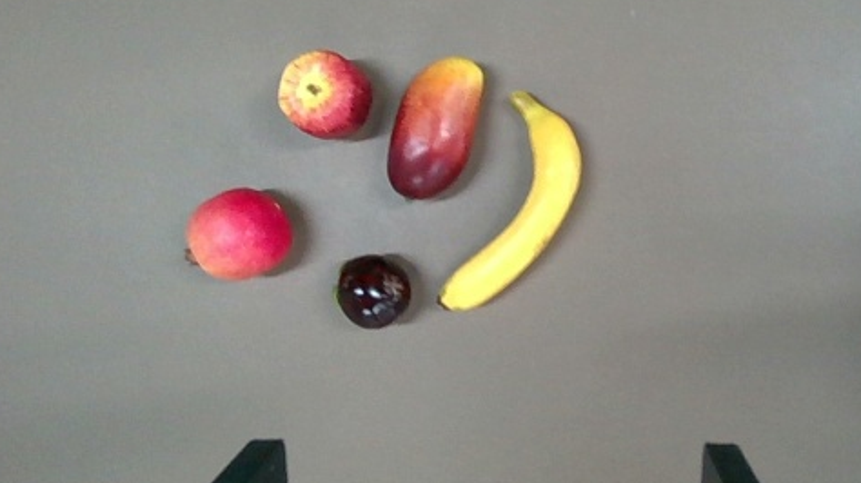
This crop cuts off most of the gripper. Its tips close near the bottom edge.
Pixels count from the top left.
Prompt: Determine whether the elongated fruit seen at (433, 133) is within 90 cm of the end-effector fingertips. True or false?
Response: True

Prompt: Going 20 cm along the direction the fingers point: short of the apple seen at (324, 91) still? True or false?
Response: True

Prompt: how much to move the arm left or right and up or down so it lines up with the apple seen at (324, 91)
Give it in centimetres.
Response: Left 15.7 cm; up 12.3 cm

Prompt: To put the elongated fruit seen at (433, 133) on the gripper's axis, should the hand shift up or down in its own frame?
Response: Up

